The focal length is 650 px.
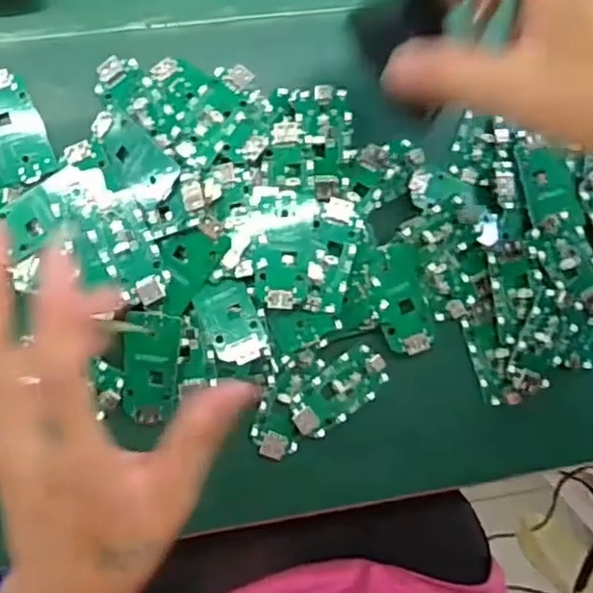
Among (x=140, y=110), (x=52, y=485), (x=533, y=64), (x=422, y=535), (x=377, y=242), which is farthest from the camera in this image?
(x=422, y=535)

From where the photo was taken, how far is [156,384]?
0.365 metres

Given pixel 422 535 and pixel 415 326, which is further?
pixel 422 535

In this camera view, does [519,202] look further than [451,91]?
Yes

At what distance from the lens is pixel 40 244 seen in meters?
0.341

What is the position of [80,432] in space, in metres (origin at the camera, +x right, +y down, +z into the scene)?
(-0.082, 0.051, 0.242)

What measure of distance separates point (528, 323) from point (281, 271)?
160 millimetres

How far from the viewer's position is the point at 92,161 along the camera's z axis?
35.1 centimetres

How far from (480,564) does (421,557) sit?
0.049 meters

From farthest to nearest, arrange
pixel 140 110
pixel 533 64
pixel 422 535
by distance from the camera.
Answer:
pixel 422 535, pixel 140 110, pixel 533 64

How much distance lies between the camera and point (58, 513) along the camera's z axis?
250mm

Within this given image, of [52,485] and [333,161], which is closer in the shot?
[52,485]

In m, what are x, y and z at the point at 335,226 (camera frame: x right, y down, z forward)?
(0.021, -0.041, 0.374)

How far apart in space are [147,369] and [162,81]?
0.543 feet

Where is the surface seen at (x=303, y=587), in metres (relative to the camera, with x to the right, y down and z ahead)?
(0.002, 0.196, 0.468)

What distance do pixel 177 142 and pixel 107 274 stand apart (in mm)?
83

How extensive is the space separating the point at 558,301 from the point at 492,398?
7.1 cm

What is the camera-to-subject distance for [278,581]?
1.550 feet

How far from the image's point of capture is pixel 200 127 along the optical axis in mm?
358

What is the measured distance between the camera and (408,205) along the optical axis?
0.403m

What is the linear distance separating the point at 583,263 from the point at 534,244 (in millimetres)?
33

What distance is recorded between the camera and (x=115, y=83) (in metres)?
0.355

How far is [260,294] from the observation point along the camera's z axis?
36.4 cm
